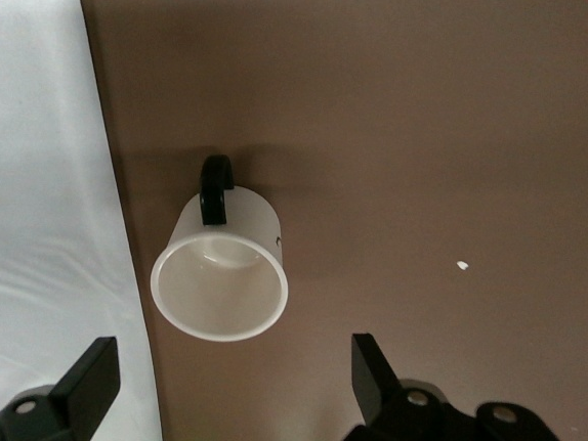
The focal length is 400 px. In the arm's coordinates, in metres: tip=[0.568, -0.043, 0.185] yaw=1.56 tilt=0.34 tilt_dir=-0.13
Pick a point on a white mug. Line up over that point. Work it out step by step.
White mug: at (217, 276)
Going straight down, the gripper lands at: (256, 170)
Gap right in the picture ≈ -0.038 m
Gap up in the picture ≈ -0.102 m
Picture right, in the arm's axes = (cos(yaw), sin(yaw)) = (cos(1.56), sin(1.56)) = (0.011, 1.000)
Picture up, in the arm's axes = (-sin(yaw), cos(yaw)) = (-1.000, 0.011)
Move = gap right × picture right + gap up × picture up = -0.038 × (0.011, 1.000) + (-0.102) × (-1.000, 0.011) = (0.102, -0.039) m
Target = tip + move = (0.568, -0.043) + (0.102, -0.039) = (0.670, -0.082) m
Length of the move = √(0.102² + (-0.039)²) = 0.109 m
Lined up before the move (within 0.02 m)? 0.109 ≥ 0.02, so no
